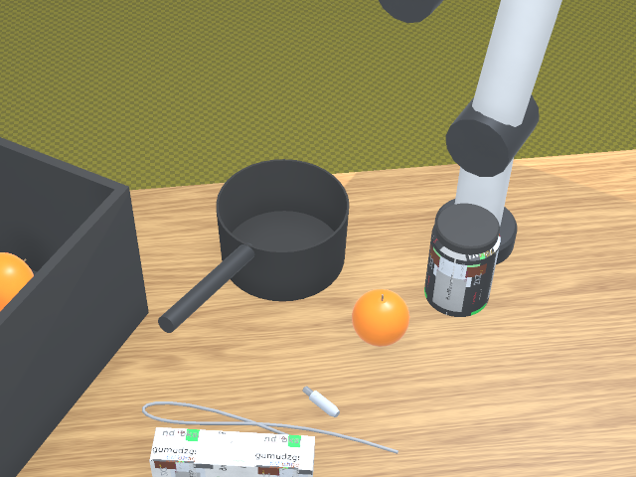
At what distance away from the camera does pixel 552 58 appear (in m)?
3.14

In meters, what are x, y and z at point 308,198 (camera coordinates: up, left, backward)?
(0.055, 0.013, -1.447)

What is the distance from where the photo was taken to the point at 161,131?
288.5cm

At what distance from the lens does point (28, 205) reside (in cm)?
129.2

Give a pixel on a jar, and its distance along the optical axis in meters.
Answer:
(462, 259), 1.267 meters

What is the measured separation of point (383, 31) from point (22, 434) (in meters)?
2.29

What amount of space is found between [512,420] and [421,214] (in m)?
0.35

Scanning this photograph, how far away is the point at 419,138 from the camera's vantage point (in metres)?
2.88

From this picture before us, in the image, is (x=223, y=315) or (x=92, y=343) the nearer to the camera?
(x=92, y=343)

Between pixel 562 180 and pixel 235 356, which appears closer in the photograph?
pixel 235 356

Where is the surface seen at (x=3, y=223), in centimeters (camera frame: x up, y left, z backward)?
(2.0, 39.9, -134.7)

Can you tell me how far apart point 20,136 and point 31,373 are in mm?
1845

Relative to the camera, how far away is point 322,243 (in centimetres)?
130.8

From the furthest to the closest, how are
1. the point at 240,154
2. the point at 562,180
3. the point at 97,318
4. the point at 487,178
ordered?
the point at 240,154 > the point at 562,180 > the point at 487,178 > the point at 97,318

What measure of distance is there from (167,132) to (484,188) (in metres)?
1.68

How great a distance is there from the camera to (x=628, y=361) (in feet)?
4.28

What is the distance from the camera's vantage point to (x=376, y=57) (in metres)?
3.13

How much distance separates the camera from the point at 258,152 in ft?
9.29
